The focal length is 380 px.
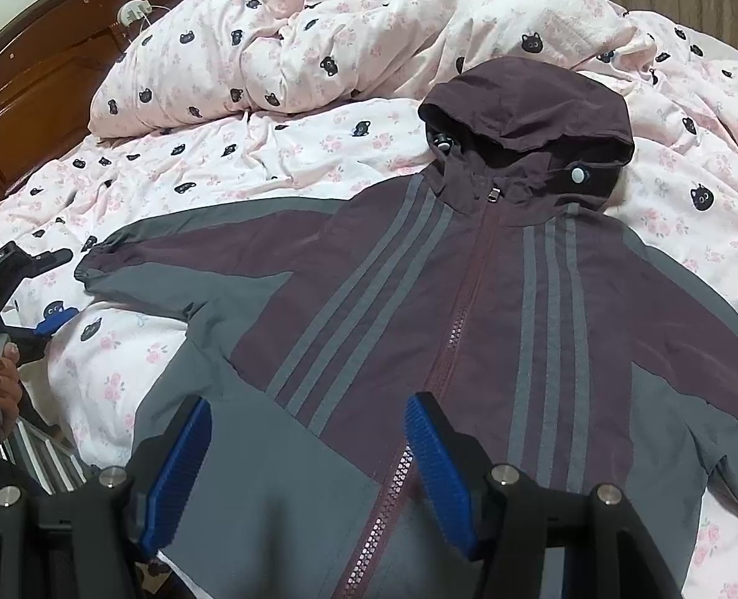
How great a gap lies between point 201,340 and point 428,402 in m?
0.208

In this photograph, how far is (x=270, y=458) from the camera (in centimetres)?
19.9

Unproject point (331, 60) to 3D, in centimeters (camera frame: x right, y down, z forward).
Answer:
(-4.4, -35.9, 49.3)

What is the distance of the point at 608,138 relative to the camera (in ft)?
0.887

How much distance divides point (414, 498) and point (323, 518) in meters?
0.047

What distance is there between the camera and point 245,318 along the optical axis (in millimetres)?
274

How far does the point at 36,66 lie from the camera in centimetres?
71.8

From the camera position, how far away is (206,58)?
54.8 cm

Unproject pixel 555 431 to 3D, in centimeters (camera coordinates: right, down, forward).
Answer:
(10.6, 7.2, 18.7)

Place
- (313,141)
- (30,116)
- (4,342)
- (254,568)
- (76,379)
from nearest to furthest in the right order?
(254,568) → (4,342) → (76,379) → (313,141) → (30,116)

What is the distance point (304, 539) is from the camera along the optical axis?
0.167 meters

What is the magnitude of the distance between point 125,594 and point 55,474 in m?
0.869

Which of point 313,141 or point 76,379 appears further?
point 313,141

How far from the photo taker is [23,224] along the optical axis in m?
0.456

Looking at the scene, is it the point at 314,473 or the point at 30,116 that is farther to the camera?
the point at 30,116

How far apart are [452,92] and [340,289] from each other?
0.844 ft

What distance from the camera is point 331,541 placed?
164mm

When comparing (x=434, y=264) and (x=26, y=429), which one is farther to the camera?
(x=26, y=429)

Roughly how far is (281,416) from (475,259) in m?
0.179

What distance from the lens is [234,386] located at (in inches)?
9.38

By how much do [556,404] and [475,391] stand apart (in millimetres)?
50

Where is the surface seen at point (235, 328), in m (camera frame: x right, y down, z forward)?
(-0.098, 0.022, 0.270)

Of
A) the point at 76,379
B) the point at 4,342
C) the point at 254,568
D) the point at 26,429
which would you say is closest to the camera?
the point at 254,568
